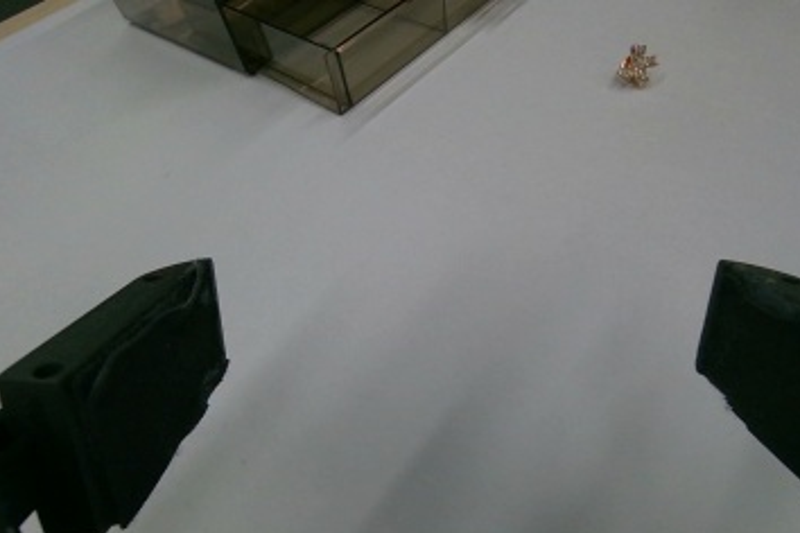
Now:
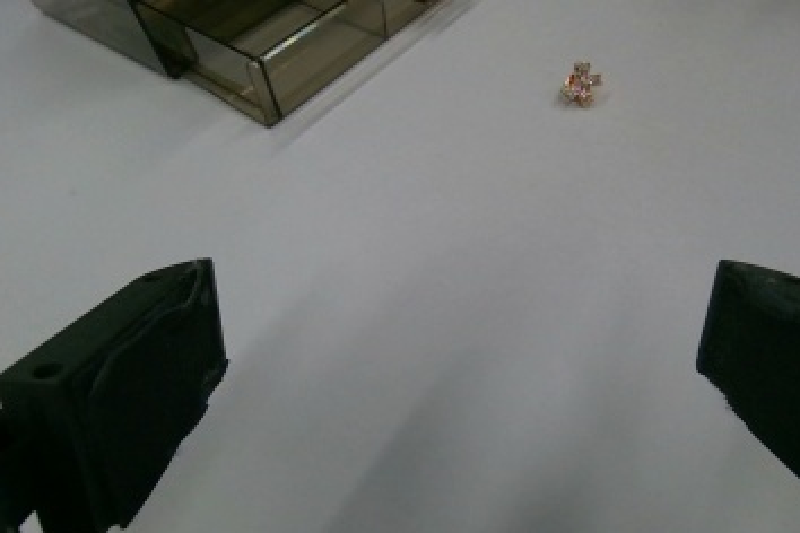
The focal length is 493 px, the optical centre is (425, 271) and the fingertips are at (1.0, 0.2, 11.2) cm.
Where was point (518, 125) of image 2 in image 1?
[576, 106]
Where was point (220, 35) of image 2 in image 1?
[297, 30]
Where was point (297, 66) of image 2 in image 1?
[364, 59]
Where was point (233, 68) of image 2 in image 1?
[308, 61]
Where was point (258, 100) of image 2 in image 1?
[331, 89]
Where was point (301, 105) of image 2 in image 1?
[370, 93]
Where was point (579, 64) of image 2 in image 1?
[636, 46]
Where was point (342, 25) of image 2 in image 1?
[403, 23]
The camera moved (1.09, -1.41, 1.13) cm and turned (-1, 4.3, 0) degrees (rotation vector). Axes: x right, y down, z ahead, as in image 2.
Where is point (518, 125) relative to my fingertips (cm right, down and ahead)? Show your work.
Match in image 1: (576, 106)
Lens distortion: small
Without the rotation = (576, 106) rotated by (1, -4.3, 0) degrees = (537, 100)
Disparity in y = 100 − 125 = -25 px
Pixels from centre = 100 − 271 = -171 px
Depth = (focal length × move down − pixels from centre × move ahead) ÷ disparity = (493 × (-1.41) − (-171) × 1.13) ÷ (-25) = (-695.13 − (-193.23)) ÷ (-25) = -501.9 ÷ (-25) = 20.1 cm
Right of the camera = (x − centre x) × depth ÷ focal length = (518 − 425) × 20.1 ÷ 493 = 3.8 cm
Down from the camera = (y − centre y) × depth ÷ focal length = (125 − 271) × 20.1 ÷ 493 = -6.0 cm
Offset = (right, down, depth) − fingertips = (3.8, -6.0, 20.1) − (1.0, 0.2, 11.2) = (2.8, -6.2, 8.9) cm
Is that point where the fingertips would close? no
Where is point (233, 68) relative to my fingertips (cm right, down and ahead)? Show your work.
Match in image 1: (308, 61)
Lens distortion: small
Without the rotation = (308, 61) rotated by (1, -4.3, 0) degrees = (267, 46)
Disparity in x = 267 − 233 = 34 px
Pixels from centre = 267 − 425 = -158 px
Depth = (focal length × move right − pixels from centre × move ahead) ÷ disparity = (493 × 1.09 − (-158) × 1.13) ÷ 34 = (537.37 − (-178.54)) ÷ 34 = 715.91 ÷ 34 = 21.1 cm
Right of the camera = (x − centre x) × depth ÷ focal length = (233 − 425) × 21.1 ÷ 493 = -8.2 cm
Down from the camera = (y − centre y) × depth ÷ focal length = (68 − 271) × 21.1 ÷ 493 = -8.7 cm
Offset = (right, down, depth) − fingertips = (-8.2, -8.7, 21.1) − (1.0, 0.2, 11.2) = (-9.2, -8.9, 9.9) cm
Is that point where the fingertips would close? no
